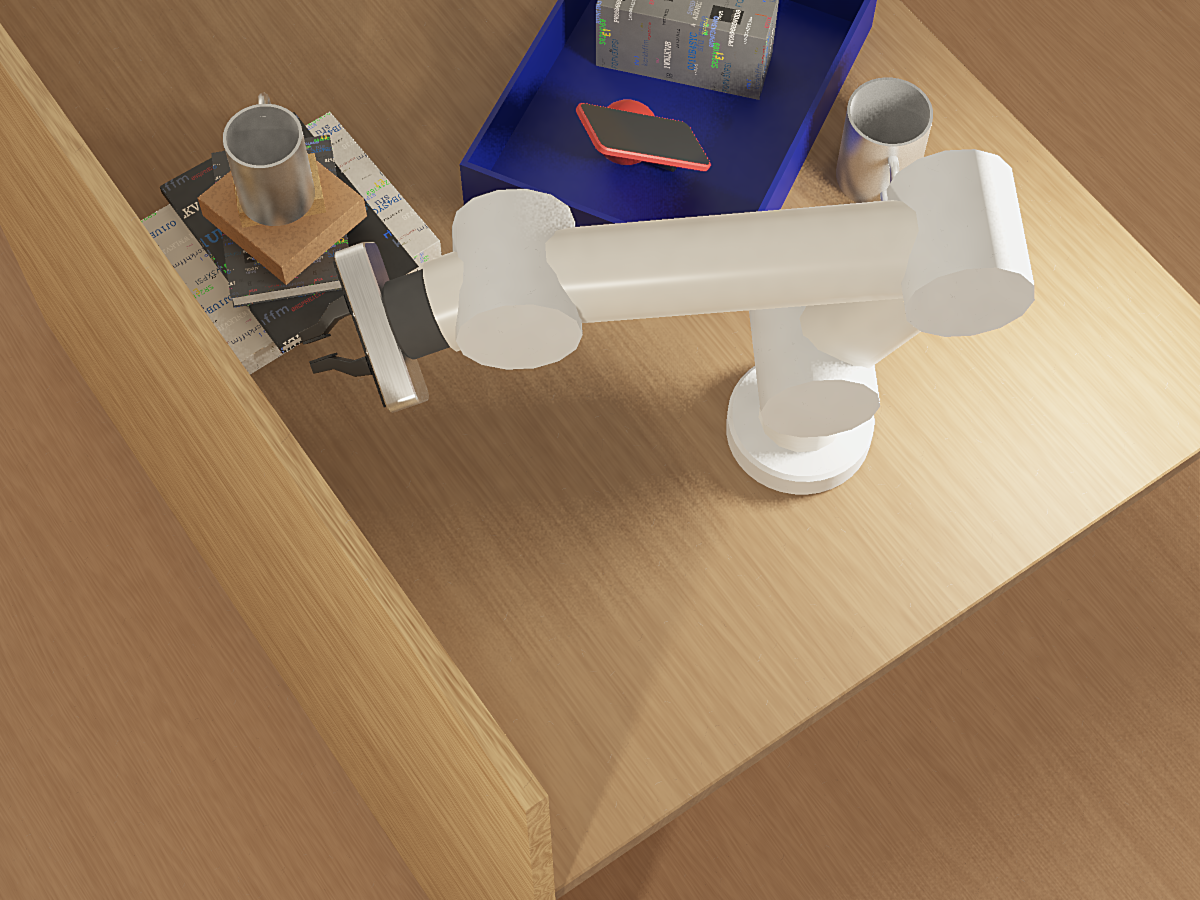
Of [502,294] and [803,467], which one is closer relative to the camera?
[502,294]

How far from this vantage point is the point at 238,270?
6.380ft

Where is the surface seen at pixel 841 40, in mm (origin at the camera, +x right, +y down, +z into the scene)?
(263, -445, 2153)

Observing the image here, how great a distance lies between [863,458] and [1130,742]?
0.94 meters

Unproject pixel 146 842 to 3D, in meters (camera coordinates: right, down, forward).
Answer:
(-0.589, 0.509, 2.569)

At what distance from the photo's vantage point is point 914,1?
3221 mm

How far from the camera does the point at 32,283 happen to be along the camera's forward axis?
9.080ft

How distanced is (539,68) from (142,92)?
42.8cm

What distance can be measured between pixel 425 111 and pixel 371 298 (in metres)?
0.47

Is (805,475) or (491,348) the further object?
(805,475)

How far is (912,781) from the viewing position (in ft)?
8.56

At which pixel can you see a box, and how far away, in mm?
(689, 41), 2060 mm

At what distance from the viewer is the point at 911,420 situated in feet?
6.36

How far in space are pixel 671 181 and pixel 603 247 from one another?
42.4 centimetres

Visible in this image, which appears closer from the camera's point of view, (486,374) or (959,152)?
(959,152)

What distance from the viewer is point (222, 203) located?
194.3 centimetres

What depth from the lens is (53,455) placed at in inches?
111.46

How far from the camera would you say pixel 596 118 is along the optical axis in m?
1.96
